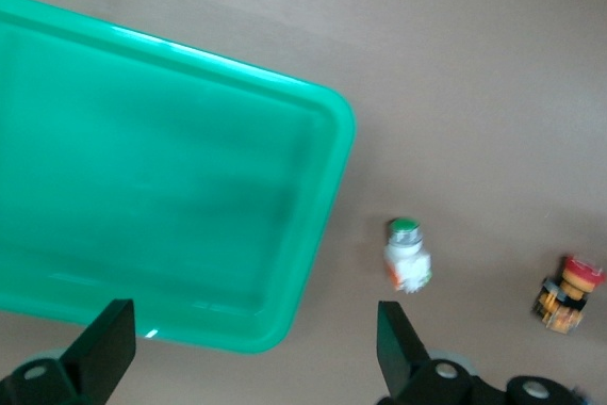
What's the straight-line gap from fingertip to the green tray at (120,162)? About 25.2 cm from the green tray at (120,162).
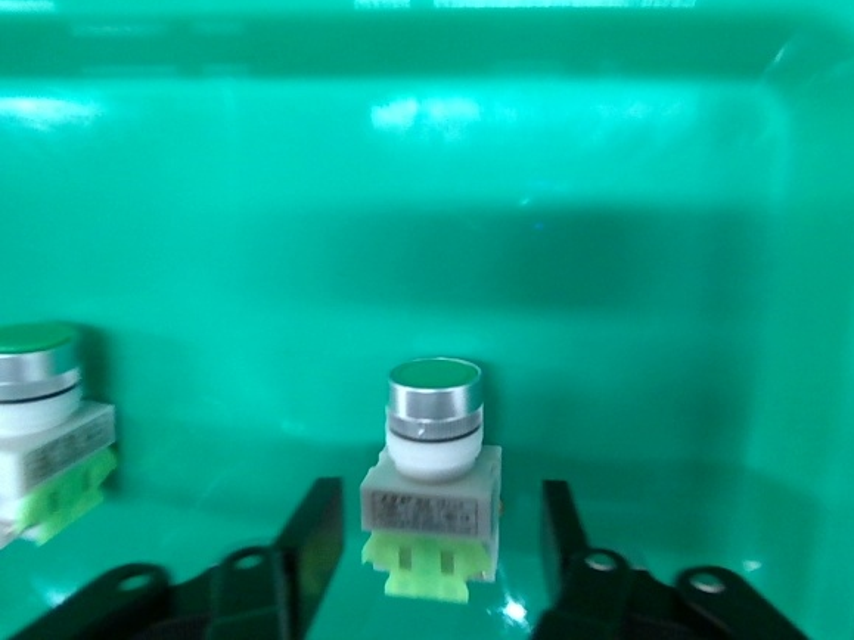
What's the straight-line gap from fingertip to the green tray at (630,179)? About 10.7 cm from the green tray at (630,179).
